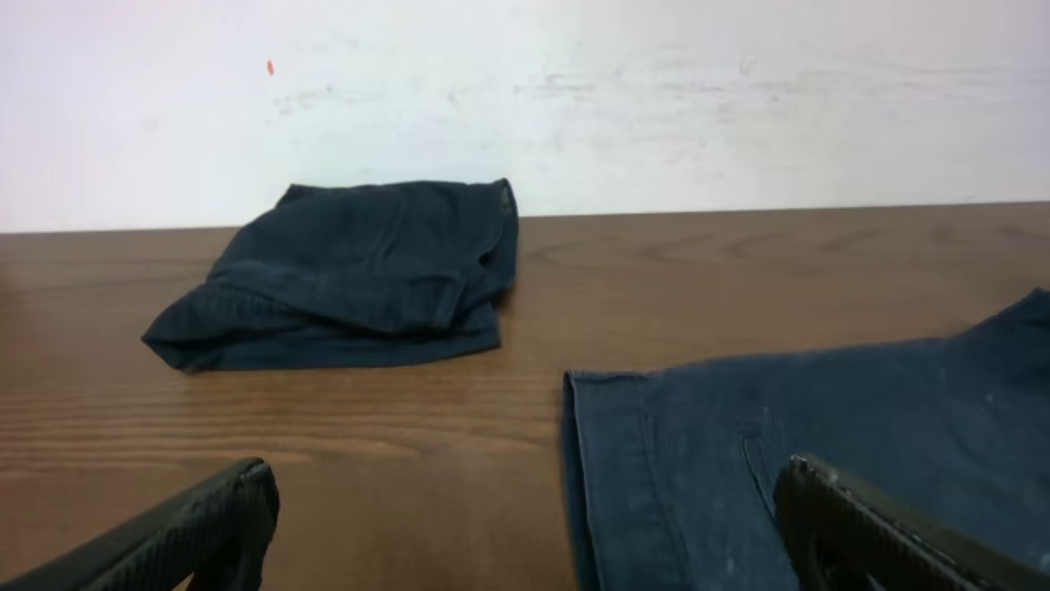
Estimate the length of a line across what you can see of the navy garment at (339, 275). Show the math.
Actual size ≈ 23.5 cm
Edges: (207, 279), (514, 271)
Size in the image = √((514 − 207)² + (279 − 271)²) = 307 px
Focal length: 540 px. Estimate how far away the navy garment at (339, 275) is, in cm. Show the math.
Depth = focal length × actual size / size in the image = 540 × 23.5 / 307 = 41.3 cm
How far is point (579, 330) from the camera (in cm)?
42.3
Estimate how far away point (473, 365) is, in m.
0.386
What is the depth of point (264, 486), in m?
0.092
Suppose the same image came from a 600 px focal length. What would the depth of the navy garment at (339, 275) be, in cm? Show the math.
Depth = focal length × actual size / size in the image = 600 × 23.5 / 307 = 45.9 cm
